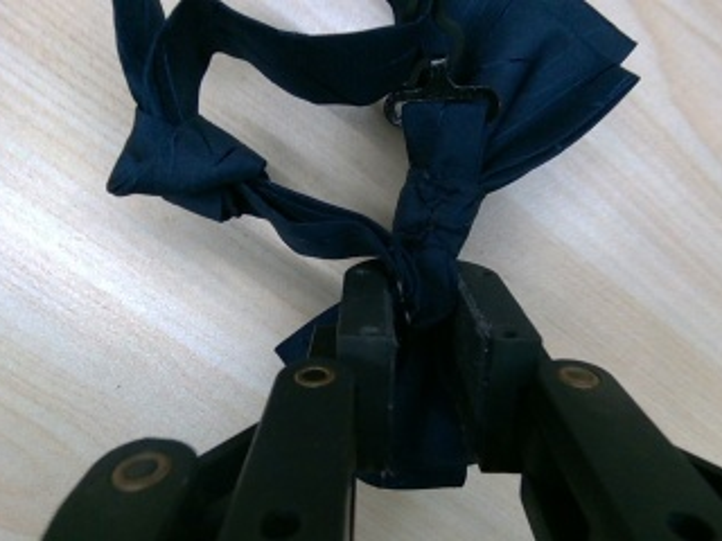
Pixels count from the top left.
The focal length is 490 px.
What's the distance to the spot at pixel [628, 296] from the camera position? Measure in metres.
0.141 m

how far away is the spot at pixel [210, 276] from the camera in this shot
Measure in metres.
0.128 m

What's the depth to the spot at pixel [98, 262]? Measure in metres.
0.124 m

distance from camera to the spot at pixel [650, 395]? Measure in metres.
0.143 m

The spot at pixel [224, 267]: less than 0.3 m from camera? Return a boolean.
True

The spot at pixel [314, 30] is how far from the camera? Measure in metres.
0.127 m

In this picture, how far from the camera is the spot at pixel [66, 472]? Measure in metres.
0.126 m

